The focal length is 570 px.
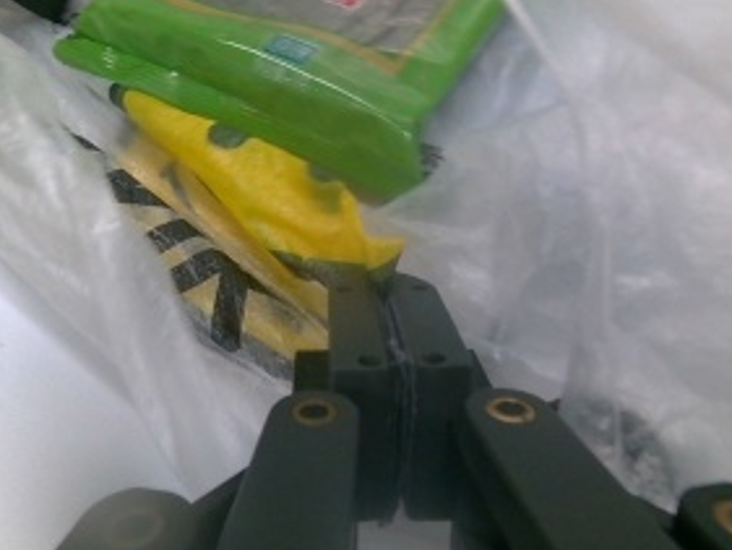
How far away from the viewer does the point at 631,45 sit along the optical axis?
0.147 m

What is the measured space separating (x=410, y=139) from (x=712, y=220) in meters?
0.065

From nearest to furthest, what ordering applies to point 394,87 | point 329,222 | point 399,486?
point 399,486
point 329,222
point 394,87

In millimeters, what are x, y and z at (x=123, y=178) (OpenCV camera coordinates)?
(-53, -21, 121)

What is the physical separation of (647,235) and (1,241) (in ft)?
0.465

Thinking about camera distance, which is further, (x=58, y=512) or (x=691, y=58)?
(x=691, y=58)

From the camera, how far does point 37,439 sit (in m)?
0.119

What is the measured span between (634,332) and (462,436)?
0.053m

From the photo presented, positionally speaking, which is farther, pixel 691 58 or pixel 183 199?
pixel 691 58

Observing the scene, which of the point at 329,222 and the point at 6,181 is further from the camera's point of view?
the point at 6,181

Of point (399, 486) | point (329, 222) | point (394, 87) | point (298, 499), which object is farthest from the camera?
point (394, 87)

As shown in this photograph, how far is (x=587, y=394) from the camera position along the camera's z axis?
0.102 m

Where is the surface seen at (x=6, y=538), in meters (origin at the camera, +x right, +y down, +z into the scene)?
(-0.073, 0.054, 0.109)

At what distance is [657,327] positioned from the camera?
0.106m

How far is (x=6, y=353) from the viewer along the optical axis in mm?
129

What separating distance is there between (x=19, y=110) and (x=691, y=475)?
164 millimetres

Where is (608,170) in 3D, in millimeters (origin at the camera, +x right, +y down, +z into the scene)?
(52, -23, 126)

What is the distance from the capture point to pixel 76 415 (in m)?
0.120

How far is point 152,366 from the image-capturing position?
0.326ft

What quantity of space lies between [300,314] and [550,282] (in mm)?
49

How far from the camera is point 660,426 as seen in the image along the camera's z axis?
0.323 feet

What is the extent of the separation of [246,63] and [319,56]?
0.015 meters

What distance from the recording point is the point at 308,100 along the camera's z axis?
11.5cm
